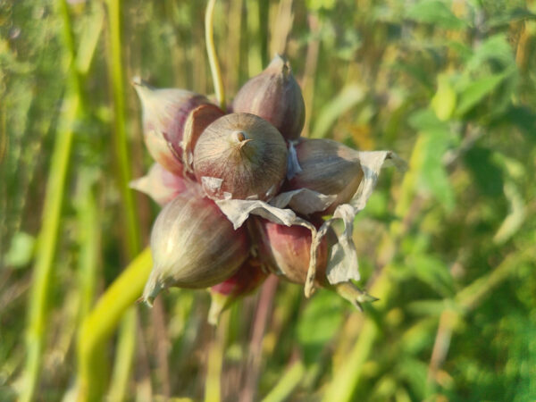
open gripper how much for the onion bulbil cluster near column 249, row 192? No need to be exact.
0.05 metres.
